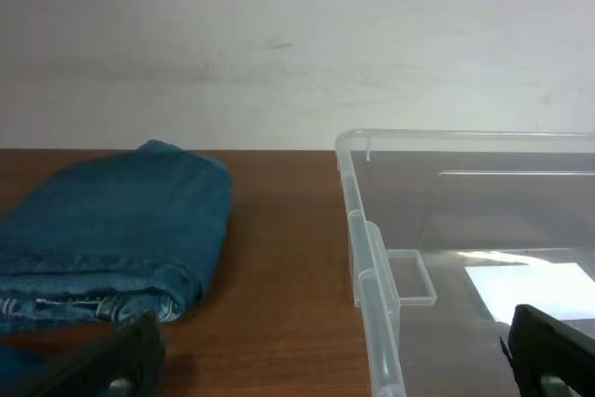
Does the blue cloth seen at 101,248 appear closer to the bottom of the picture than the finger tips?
No
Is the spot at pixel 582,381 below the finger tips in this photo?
Yes
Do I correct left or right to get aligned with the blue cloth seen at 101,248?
Left
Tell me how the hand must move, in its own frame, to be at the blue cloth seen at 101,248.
Left: 20.5 cm, then down: 10.1 cm, then forward: 18.6 cm
